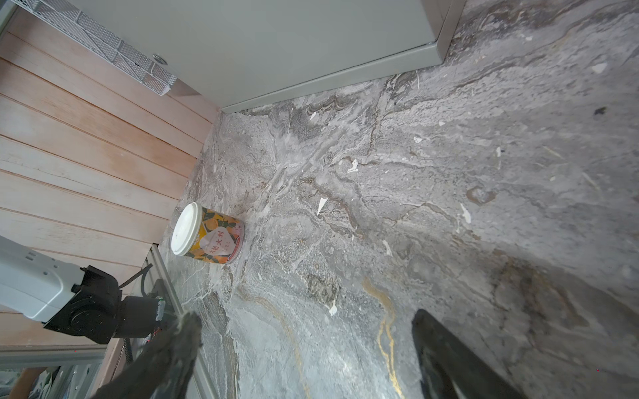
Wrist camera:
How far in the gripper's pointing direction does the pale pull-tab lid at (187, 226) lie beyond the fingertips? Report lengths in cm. 17.3 cm
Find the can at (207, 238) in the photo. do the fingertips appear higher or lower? lower
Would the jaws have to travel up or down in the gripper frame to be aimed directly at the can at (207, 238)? down
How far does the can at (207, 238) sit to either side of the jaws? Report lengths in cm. left 11.9 cm
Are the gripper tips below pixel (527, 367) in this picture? no
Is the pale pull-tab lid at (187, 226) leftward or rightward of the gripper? left
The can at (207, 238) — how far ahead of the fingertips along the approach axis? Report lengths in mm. 169 mm
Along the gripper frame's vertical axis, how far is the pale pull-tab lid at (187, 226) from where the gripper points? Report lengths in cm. down 7.0 cm
